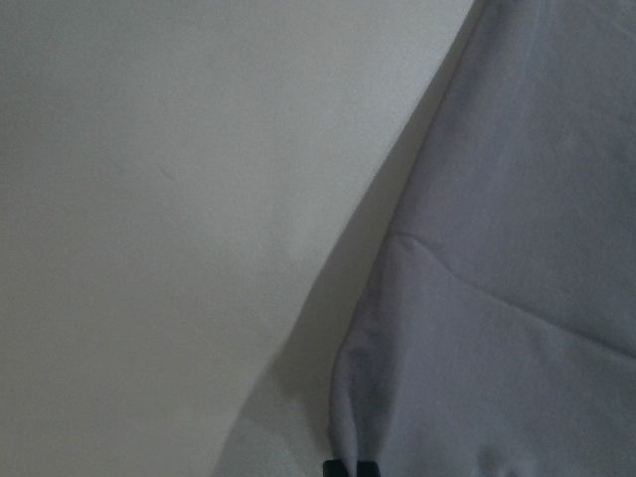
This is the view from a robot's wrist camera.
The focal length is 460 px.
What's the distance from my viewpoint to the cloth at x=497, y=298?
[a] 44.8 centimeters
[b] 21.2 centimeters
[c] 10.1 centimeters
[d] 4.8 centimeters
[b]
Let me know the depth of pixel x=447, y=456.
[a] 3.8 centimeters
[b] 8.4 centimeters
[c] 18.5 centimeters
[d] 1.7 centimeters
[c]
Next: pixel x=185, y=411 or pixel x=378, y=241, which is closer to the camera?
[a] pixel x=378, y=241
[b] pixel x=185, y=411
[b]
camera to pixel x=294, y=397 distance pls
[a] 27.4 centimeters
[b] 39.3 centimeters
[c] 13.4 centimeters
[d] 19.2 centimeters
[d]
what depth is pixel x=214, y=39 at
[a] 41.3 centimeters
[b] 20.2 centimeters
[b]
Estimate depth: pixel x=414, y=225.
[a] 20.5 centimeters
[b] 9.3 centimeters
[a]
30 centimeters: is pixel x=11, y=22 farther than that from the camera?
[a] Yes
[b] No
[b]
How far is pixel x=11, y=22 located from pixel x=185, y=411?
[a] 9.0 centimeters
[b] 17.0 centimeters
[b]
